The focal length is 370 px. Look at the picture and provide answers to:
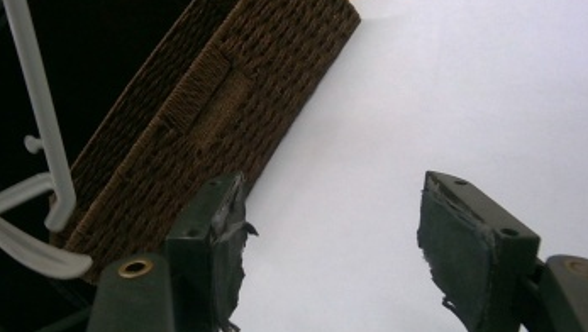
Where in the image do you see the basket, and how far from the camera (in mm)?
(224, 85), 346 mm

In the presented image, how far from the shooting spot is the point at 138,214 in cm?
32.5

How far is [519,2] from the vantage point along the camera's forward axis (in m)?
0.271

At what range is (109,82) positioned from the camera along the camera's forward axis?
3.537 feet

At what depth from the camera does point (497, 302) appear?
0.236 feet

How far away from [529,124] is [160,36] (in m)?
1.135

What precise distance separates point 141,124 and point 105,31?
0.669 meters

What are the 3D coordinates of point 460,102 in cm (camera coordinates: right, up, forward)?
(11.8, 4.5, 25.9)

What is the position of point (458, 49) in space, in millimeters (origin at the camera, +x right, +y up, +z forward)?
(129, 91, 288)

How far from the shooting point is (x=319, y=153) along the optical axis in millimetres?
340

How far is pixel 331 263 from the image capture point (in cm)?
26.1

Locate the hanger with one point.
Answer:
(29, 78)

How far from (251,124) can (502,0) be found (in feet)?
0.777

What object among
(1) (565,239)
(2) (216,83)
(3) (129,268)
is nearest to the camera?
(3) (129,268)

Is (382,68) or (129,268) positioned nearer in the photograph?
(129,268)

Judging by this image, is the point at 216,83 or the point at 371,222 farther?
the point at 216,83

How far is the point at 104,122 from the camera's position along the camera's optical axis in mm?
523

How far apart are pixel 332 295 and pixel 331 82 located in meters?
0.229

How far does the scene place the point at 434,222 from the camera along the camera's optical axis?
94 mm
